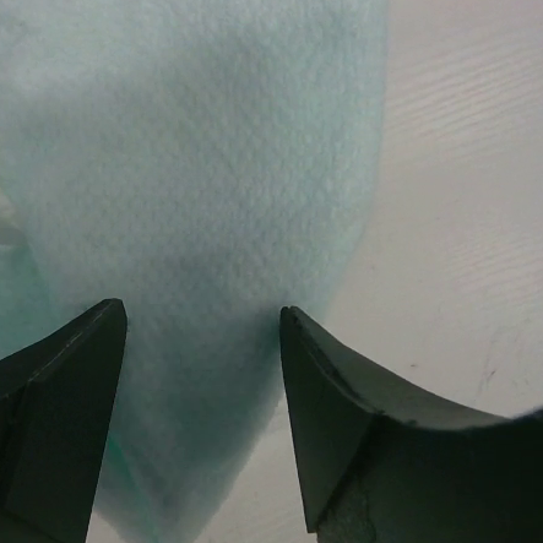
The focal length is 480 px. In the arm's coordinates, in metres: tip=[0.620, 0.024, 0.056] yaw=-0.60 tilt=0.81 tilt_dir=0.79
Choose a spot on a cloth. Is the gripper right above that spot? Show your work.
Cloth: pixel (183, 112)
Where the gripper would land: (197, 309)
Gap right in the picture ~ -0.005 m
Gap up in the picture ~ 0.063 m
Picture right, in the arm's axes = (cos(yaw), sin(yaw)) = (cos(-0.60), sin(-0.60)) = (0.825, -0.565)
Picture up, in the arm's axes = (-sin(yaw), cos(yaw)) = (0.565, 0.825)
Move = gap right * picture right + gap up * picture up = -0.005 * (0.825, -0.565) + 0.063 * (0.565, 0.825) = (0.031, 0.055) m
Goal = tip + move = (0.620, 0.024) + (0.031, 0.055) = (0.651, 0.079) m
Length of the move = sqrt(0.031**2 + 0.055**2) = 0.063 m
Lined up (within 0.02 m)? 0.063 >= 0.02, so no
